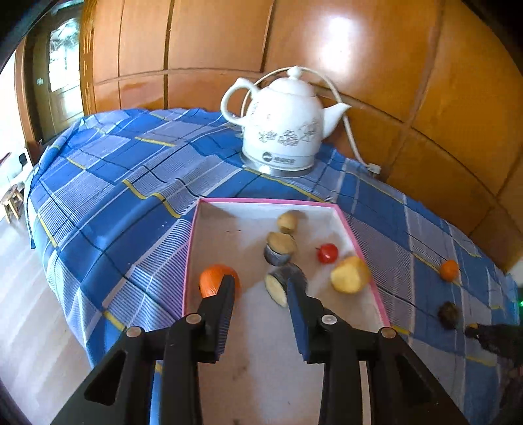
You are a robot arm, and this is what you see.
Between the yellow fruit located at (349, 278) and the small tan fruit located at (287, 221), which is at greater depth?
the small tan fruit

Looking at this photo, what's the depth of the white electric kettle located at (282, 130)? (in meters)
0.297 meters

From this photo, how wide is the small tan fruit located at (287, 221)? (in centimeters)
2.7 centimeters

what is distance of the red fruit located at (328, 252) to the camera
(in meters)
0.220 meters

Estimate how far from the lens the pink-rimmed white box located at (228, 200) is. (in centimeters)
24.7 centimeters

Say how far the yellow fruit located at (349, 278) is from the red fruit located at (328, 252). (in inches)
1.7 inches

